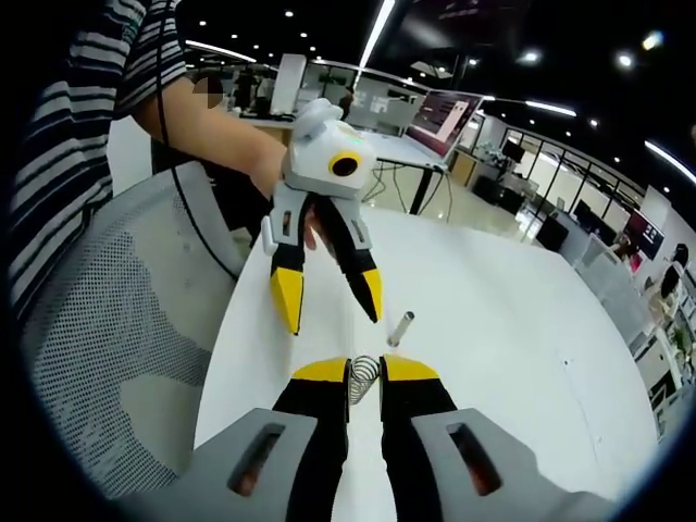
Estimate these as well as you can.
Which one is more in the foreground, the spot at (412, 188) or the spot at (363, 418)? The spot at (363, 418)
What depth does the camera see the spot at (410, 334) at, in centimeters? Approximately 29.8 centimeters
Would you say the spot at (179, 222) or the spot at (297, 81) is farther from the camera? The spot at (297, 81)
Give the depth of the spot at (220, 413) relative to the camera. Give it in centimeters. Approximately 15.5 centimeters
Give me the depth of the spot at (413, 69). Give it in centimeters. Approximately 425.7 centimeters
